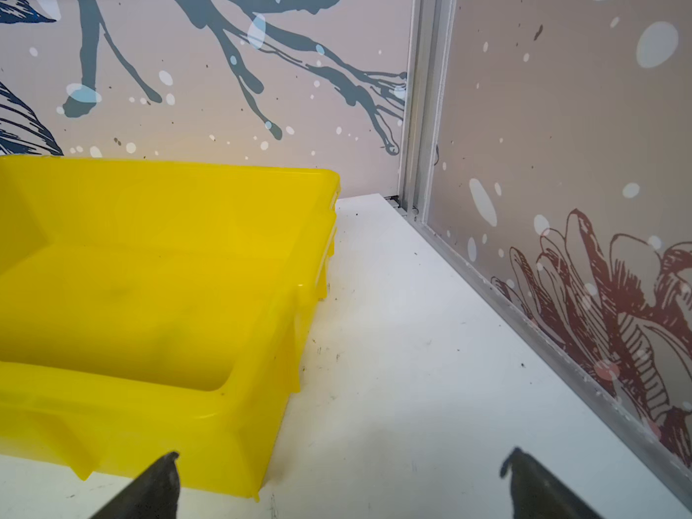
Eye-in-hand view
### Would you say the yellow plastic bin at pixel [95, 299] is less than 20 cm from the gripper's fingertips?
Nope

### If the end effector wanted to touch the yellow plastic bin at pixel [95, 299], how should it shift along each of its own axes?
23.1 cm to the left / 6.7 cm down / 21.1 cm forward

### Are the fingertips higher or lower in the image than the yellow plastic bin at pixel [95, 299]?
Lower

